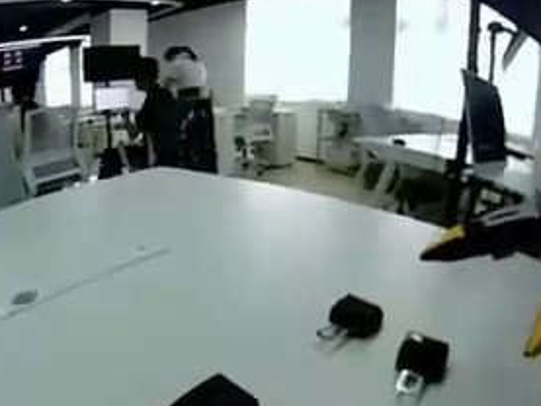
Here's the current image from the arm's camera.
Measured in 3D, the distance from the surface at (260, 6) to the surface at (276, 43) is 0.67 meters.
The real-world distance between the surface at (457, 198) and the surface at (393, 92) is approximately 3.87 meters.
When the surface at (457, 198) and the surface at (393, 92) are compared by camera distance, the farther is the surface at (393, 92).
From the viewpoint of this photo, the surface at (280, 36) is 5.43 meters away.
Comparing how far the surface at (411, 264) and the surface at (522, 135) are from the camera, the nearer is the surface at (411, 264).
A straight line from the surface at (280, 36) to the surface at (411, 264) would be 5.39 meters long.
Looking through the camera, the surface at (276, 43) is about 5.47 meters away.
